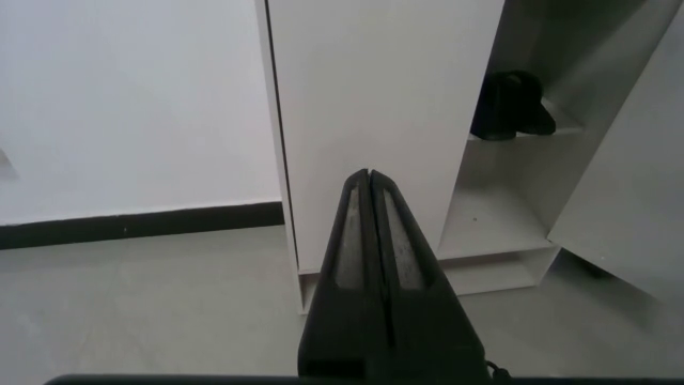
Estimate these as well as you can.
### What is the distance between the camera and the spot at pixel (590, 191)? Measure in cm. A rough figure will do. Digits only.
59

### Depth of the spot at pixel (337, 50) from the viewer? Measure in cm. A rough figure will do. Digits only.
37

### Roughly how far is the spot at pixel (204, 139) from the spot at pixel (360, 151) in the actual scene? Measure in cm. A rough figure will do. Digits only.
42

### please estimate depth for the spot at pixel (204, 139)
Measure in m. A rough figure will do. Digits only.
0.74

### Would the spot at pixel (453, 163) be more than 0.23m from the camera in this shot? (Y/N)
Y.

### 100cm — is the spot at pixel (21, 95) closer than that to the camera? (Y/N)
Y.

